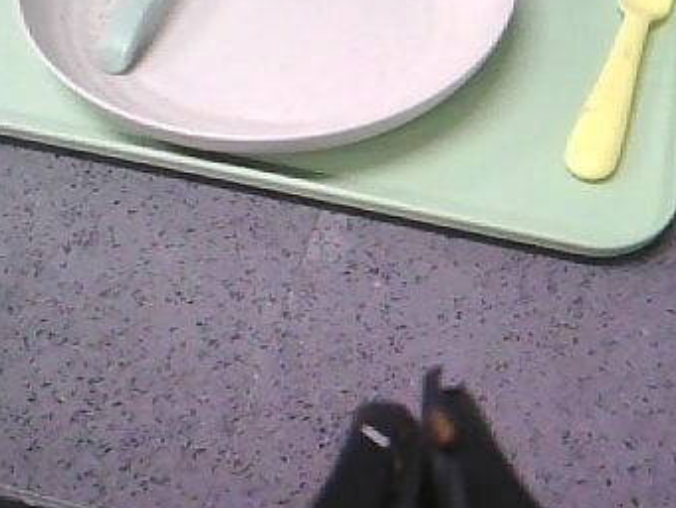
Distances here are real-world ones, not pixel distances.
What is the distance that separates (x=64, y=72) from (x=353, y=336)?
16.9 cm

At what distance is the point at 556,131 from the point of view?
0.418 metres

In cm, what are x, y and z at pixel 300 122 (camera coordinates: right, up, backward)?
(-1.6, 5.7, -42.1)

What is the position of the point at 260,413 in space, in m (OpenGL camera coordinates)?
(-0.027, -0.055, -0.346)

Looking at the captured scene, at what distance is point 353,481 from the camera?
3.67 inches

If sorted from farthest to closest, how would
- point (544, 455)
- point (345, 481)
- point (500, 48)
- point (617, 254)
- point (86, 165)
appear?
point (500, 48) > point (86, 165) > point (617, 254) > point (544, 455) > point (345, 481)

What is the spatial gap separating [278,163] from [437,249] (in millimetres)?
77

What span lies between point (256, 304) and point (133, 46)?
0.468 feet

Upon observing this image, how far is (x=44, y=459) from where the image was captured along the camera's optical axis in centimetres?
33.7

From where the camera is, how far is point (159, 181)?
40.9 cm

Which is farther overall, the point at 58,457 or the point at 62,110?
the point at 62,110

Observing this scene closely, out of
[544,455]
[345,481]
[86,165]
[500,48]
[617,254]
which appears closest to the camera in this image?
[345,481]

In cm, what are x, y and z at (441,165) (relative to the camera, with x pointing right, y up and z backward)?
(4.3, 3.7, -40.8)

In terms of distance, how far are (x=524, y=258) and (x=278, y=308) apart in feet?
0.323

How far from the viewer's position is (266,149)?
38.8 centimetres

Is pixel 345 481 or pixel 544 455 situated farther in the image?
pixel 544 455

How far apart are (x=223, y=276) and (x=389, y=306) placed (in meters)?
0.065

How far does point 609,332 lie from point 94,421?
0.187 meters

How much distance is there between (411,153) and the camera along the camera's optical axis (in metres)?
0.412

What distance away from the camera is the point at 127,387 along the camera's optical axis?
35.3 centimetres

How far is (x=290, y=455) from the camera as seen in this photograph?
1.104ft

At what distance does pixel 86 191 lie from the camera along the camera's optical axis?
1.334ft

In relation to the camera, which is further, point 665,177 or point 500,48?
point 500,48
